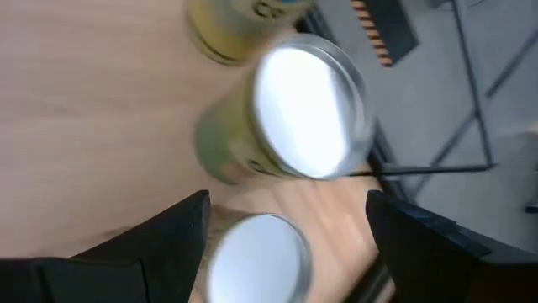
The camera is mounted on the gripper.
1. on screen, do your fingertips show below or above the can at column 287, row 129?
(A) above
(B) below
(B) below
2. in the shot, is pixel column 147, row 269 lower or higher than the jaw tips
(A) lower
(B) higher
(A) lower
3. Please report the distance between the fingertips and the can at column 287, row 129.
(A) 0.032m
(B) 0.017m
(A) 0.032m
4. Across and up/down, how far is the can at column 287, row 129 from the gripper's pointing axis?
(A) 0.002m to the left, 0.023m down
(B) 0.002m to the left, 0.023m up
(B) 0.002m to the left, 0.023m up
